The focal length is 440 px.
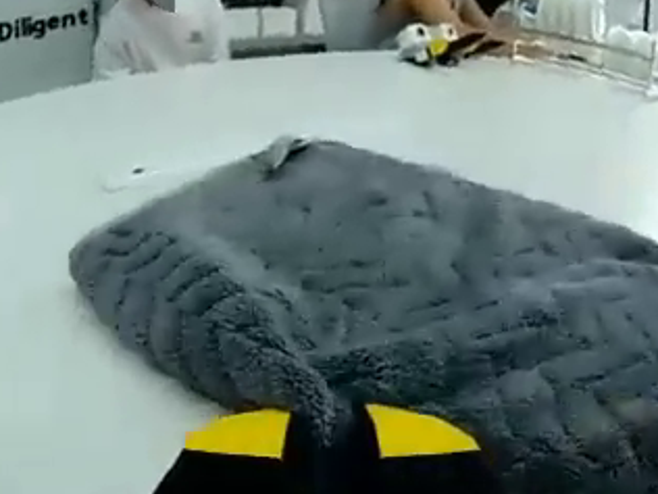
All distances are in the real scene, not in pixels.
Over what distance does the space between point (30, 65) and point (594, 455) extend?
8.630ft

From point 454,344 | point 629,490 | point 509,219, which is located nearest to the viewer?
point 629,490

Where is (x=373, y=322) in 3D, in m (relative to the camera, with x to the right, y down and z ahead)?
(0.015, 0.025, 0.146)

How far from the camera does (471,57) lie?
104.4cm

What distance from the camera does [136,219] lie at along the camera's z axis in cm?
18.6

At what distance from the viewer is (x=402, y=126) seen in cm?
43.4

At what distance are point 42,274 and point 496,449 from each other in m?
0.222

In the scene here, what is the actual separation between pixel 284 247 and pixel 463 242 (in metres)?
0.073

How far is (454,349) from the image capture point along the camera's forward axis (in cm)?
12.9

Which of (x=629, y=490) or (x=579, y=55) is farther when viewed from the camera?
(x=579, y=55)

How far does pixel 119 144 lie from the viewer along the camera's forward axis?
384 mm

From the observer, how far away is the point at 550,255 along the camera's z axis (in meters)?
0.171

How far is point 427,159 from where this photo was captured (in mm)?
349

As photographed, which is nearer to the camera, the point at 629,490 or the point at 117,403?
the point at 629,490

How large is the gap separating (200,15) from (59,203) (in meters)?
1.142

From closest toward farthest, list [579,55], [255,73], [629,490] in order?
[629,490] → [255,73] → [579,55]

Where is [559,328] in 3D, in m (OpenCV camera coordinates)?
(0.076, 0.028, 0.130)

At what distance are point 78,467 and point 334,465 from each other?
0.271 ft

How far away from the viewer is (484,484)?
0.248 feet

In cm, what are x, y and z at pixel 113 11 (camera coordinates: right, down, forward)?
(-61.1, -65.3, 100.7)

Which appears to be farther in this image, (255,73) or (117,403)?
(255,73)

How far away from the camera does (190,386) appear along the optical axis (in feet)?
0.470

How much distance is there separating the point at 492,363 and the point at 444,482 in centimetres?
5.5
